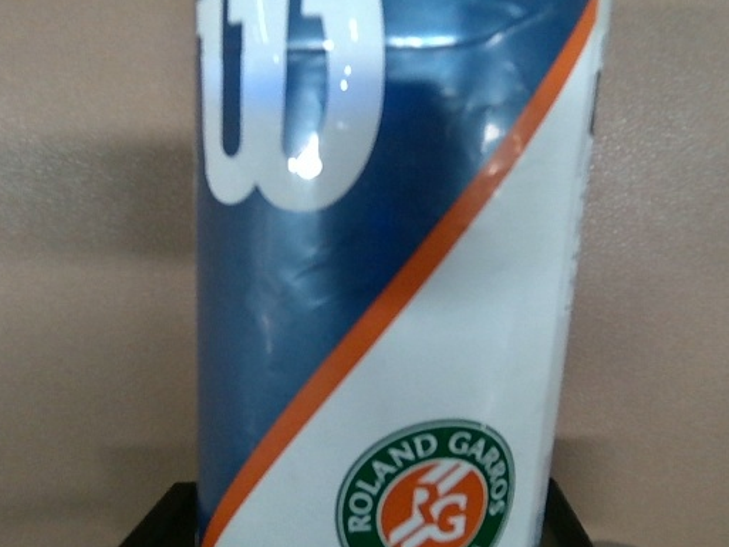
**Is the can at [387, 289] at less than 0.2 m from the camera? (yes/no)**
Yes

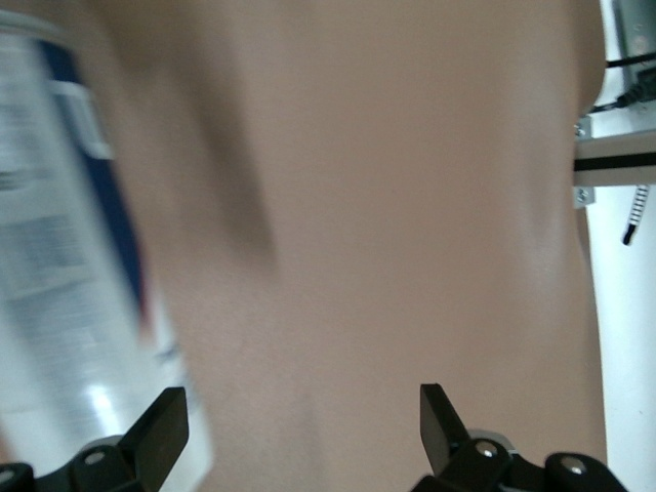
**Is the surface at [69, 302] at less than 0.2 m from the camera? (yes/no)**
Yes

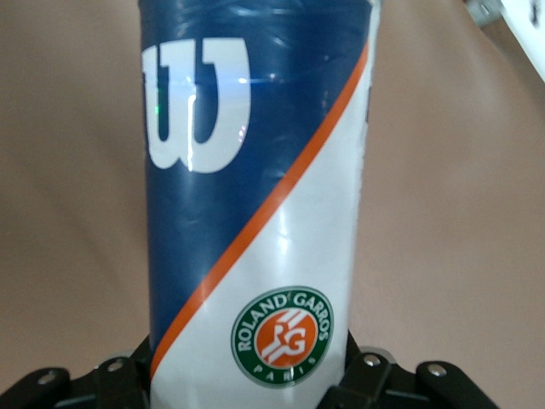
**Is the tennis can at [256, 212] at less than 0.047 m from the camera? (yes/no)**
No

